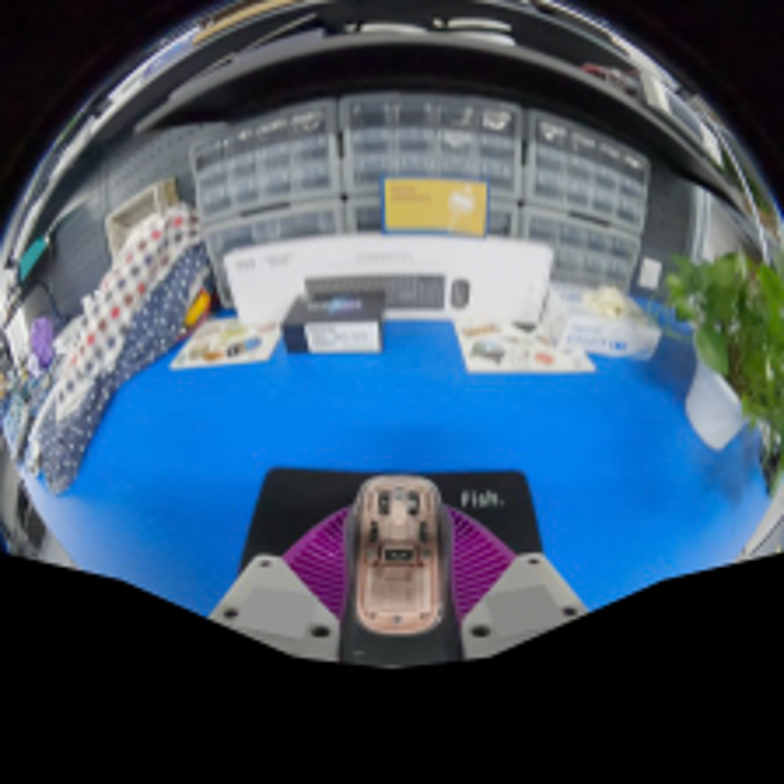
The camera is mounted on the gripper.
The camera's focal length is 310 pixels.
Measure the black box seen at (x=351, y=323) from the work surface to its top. ~5.5 centimetres
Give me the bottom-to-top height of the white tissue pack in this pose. ~9.0 centimetres
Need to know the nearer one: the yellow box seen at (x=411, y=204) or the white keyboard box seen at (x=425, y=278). the yellow box
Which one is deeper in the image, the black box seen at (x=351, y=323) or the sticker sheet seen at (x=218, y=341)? the sticker sheet
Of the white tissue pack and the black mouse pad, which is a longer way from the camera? the white tissue pack
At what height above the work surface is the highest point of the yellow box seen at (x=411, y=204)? ~22.6 centimetres
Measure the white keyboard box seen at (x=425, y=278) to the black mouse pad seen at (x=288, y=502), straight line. ~36.5 centimetres
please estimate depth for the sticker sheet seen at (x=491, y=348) ~43.5 centimetres
